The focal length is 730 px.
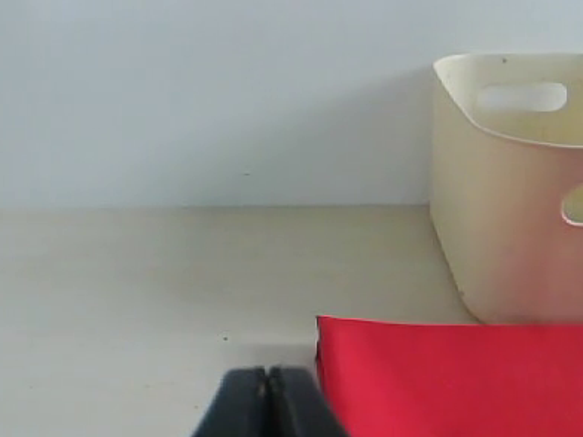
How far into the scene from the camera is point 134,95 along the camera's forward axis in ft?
2.133

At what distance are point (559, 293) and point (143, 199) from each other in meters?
0.380

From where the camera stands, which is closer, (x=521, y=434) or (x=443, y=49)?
(x=521, y=434)

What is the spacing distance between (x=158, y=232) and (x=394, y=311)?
0.231 metres

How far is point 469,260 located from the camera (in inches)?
21.08

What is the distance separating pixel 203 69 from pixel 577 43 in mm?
325

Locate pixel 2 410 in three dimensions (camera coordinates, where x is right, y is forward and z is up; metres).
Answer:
(-0.172, 0.431, -0.115)

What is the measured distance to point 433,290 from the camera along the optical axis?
56.1 centimetres

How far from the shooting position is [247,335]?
0.499 m

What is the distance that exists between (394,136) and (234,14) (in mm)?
180

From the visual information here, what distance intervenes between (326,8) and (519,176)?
0.810 feet

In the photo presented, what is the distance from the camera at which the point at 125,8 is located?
0.617 m

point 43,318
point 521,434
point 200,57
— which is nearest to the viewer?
point 521,434

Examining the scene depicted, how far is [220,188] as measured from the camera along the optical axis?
0.687 m

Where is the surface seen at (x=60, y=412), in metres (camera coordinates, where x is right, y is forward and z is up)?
(-0.137, 0.430, -0.115)

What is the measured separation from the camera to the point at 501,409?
42.5 cm

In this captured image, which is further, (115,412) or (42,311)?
(42,311)

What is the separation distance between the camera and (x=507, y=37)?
2.113 ft

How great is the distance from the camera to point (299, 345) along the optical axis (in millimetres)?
490

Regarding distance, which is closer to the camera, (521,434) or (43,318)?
(521,434)

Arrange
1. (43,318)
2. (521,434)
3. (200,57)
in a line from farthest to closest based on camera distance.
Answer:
(200,57) → (43,318) → (521,434)

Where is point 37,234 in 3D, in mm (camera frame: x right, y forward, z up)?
(-226, 644, -14)

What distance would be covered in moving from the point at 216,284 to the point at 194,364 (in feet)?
0.342
